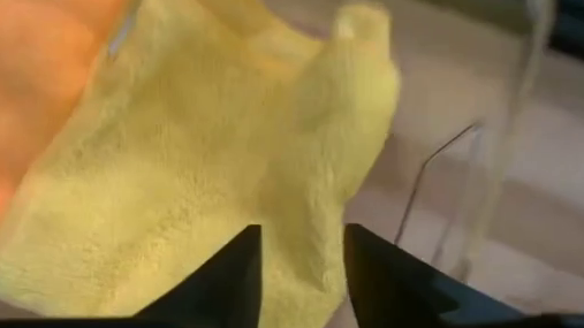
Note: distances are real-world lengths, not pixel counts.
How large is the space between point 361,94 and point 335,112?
0.012 metres

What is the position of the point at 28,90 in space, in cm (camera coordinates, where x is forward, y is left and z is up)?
(15.4, 11.4, 3.2)

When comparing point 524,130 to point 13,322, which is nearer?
point 13,322

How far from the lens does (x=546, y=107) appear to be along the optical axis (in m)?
0.195

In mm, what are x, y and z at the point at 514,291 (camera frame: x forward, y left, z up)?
(197, -115, -67)

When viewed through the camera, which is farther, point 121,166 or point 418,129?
point 418,129

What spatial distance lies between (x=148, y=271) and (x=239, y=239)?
0.320ft

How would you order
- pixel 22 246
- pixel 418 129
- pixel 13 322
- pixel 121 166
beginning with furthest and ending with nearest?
pixel 418 129, pixel 121 166, pixel 22 246, pixel 13 322

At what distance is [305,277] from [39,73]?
0.146m

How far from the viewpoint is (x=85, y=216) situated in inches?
6.08

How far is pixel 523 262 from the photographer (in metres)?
0.197

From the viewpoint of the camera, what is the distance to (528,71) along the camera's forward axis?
19.4 centimetres

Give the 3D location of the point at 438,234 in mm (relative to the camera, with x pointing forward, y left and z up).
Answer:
(196, -75, -36)

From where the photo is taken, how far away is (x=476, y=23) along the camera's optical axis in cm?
19.4

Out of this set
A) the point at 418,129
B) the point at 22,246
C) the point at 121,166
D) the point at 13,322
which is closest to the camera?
the point at 13,322

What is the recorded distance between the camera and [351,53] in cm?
15.4

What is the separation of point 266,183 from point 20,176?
0.111 metres

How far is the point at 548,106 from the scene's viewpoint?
19.5cm

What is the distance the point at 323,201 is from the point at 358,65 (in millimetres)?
58

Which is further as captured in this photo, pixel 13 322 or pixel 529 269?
pixel 529 269

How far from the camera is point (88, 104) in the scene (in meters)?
0.153

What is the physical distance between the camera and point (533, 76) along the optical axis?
0.195 metres

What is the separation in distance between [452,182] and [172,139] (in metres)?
0.142
